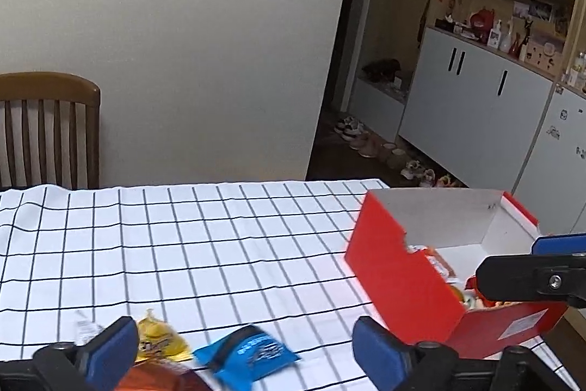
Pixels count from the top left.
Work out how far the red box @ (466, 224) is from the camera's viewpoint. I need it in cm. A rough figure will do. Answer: 56 cm
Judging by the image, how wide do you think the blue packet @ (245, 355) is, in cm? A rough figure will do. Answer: 6 cm
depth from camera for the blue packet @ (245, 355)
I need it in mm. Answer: 338 mm
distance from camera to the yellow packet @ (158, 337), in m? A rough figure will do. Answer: 0.35 m
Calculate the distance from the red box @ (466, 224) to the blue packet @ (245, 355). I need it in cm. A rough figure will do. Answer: 42 cm
